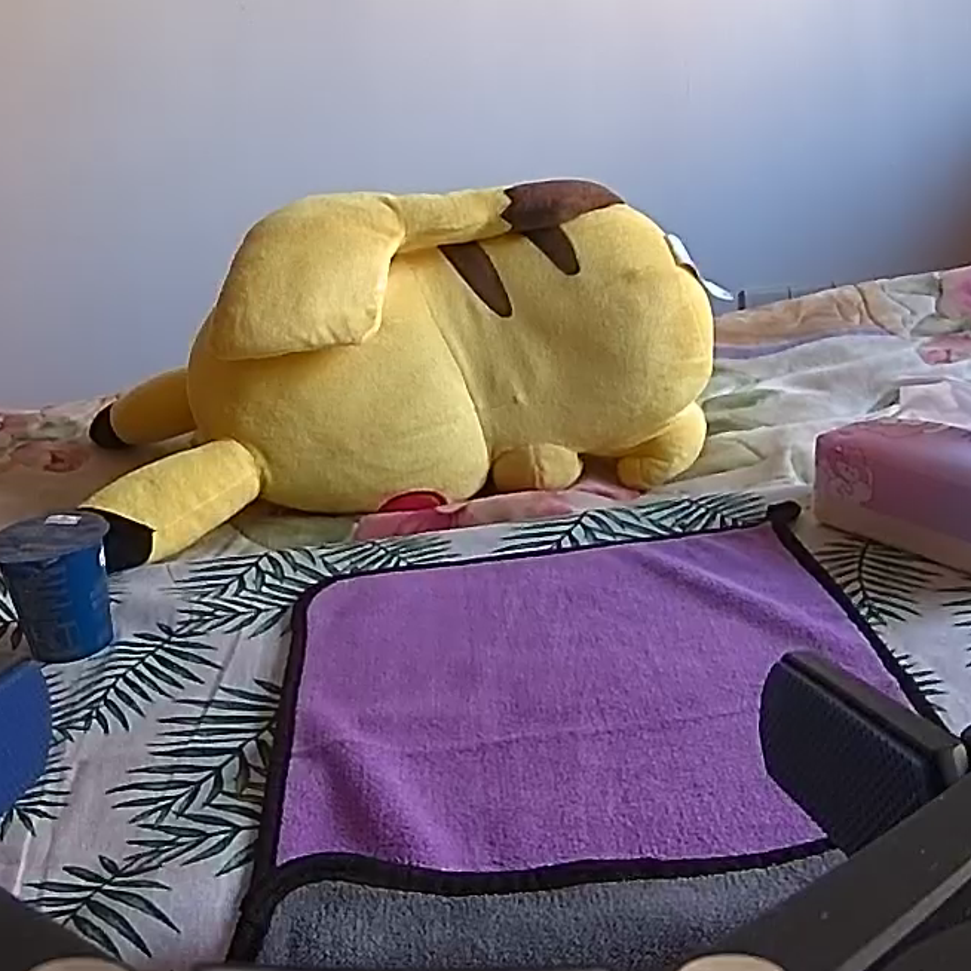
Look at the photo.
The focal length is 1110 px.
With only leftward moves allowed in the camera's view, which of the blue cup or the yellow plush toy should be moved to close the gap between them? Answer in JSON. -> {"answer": "the yellow plush toy"}
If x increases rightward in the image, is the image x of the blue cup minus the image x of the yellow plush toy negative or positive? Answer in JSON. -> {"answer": "negative"}
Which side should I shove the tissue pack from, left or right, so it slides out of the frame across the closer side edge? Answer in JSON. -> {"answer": "left"}
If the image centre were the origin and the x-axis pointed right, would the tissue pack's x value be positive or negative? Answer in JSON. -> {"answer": "positive"}
